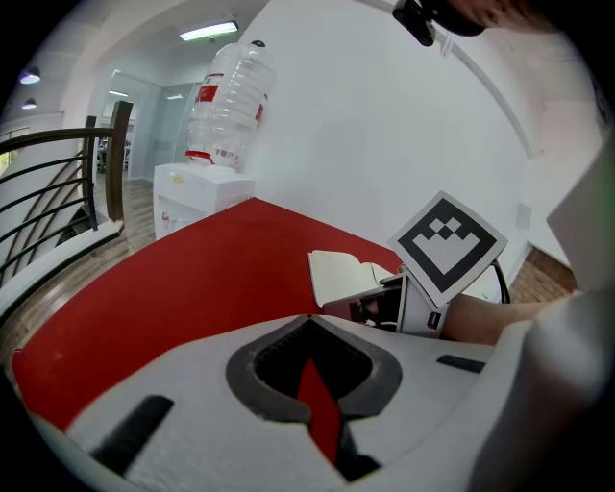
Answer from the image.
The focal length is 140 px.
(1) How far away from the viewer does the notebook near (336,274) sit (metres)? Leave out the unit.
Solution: 0.302
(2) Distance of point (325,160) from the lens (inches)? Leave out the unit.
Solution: 22.2
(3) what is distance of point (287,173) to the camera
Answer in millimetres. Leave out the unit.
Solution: 590
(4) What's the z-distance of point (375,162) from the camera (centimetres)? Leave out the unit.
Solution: 55.5
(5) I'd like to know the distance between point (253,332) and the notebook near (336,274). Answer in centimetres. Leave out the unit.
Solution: 24.6
